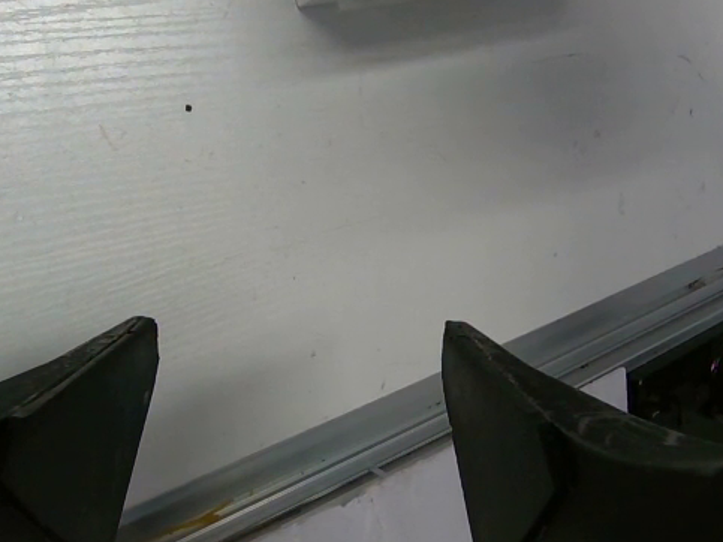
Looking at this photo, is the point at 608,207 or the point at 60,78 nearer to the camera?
the point at 60,78

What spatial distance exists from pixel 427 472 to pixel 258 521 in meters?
0.10

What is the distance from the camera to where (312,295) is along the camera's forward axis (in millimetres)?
281

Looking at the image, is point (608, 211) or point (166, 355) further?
point (608, 211)

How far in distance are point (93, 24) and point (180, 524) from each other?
0.713 feet

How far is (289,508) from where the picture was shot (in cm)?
29.0

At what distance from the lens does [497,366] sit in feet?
0.36

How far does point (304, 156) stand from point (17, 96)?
0.12 m

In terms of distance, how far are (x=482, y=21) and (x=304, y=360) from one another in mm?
202

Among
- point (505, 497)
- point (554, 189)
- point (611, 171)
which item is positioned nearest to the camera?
point (505, 497)

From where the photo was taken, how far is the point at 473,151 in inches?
12.78

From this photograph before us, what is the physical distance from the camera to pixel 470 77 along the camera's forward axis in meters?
0.32

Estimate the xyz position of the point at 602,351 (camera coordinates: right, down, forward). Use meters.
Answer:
(0.160, 0.053, 0.404)

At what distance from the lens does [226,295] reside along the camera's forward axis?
25.8 centimetres

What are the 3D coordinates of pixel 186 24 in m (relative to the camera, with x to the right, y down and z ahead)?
(-0.072, -0.102, 0.236)

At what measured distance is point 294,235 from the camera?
0.895ft

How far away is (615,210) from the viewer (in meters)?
0.39
